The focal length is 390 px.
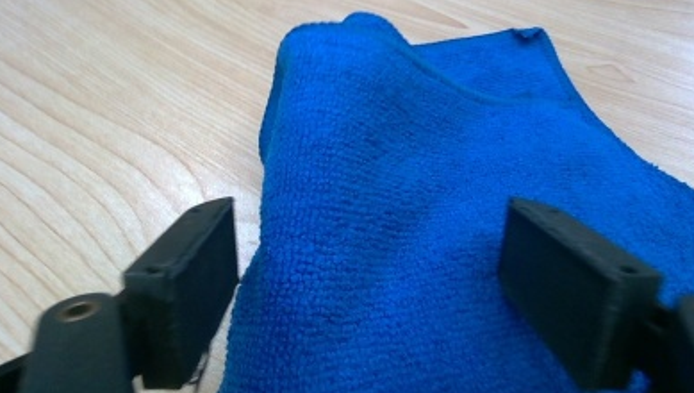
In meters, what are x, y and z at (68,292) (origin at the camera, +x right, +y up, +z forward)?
(-0.096, -0.033, 0.130)

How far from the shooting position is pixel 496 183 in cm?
12.2

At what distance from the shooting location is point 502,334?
0.08 meters

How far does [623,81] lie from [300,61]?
0.549 feet

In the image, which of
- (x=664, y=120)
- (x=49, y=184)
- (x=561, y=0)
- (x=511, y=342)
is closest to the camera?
(x=511, y=342)

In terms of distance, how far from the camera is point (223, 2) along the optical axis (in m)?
0.22

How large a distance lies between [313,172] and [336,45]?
0.143 ft

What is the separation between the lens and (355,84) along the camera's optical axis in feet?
0.36

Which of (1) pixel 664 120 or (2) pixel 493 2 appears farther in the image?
(2) pixel 493 2

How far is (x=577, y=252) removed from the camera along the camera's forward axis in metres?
0.07

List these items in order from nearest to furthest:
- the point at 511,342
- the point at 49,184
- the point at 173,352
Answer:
the point at 173,352 < the point at 511,342 < the point at 49,184

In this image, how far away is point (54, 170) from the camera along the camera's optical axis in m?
0.16

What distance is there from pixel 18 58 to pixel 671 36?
34.1 centimetres

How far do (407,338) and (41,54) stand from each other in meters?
0.23

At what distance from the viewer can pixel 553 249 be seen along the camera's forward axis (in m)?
0.07

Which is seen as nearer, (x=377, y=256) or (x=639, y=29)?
(x=377, y=256)

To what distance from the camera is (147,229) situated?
0.14m

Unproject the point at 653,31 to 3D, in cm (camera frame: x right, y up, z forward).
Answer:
(16.4, 8.8, 21.1)

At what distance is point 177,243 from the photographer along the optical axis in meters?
0.07

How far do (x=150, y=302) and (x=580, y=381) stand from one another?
0.07 m

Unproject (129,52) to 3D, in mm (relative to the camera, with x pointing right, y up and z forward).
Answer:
(-113, 74, 196)

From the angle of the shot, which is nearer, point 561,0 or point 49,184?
point 49,184

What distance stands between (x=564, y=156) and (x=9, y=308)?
199 millimetres
